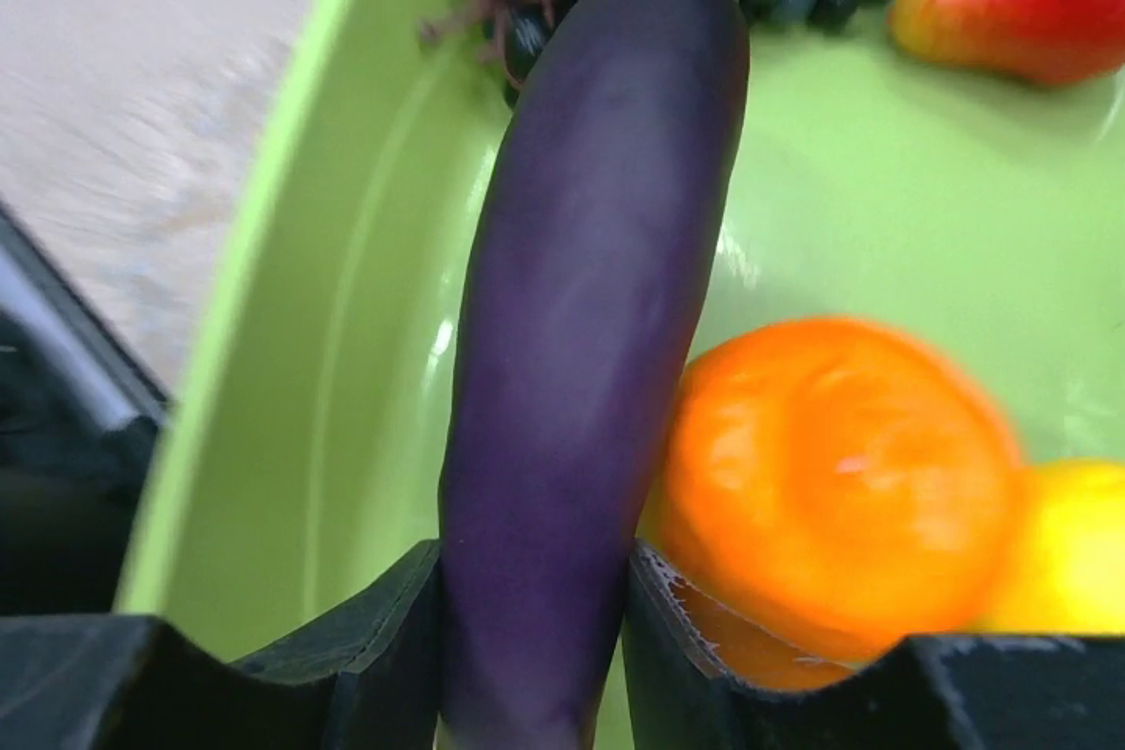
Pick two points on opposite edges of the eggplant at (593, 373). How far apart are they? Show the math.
True size ~ 4.1 cm
Edges: (457, 343), (673, 391)
Size in pixels = sqrt((673 - 457)**2 + (391 - 343)**2) = 221 px
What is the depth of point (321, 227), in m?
0.180
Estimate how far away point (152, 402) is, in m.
0.243
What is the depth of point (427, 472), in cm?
22.2
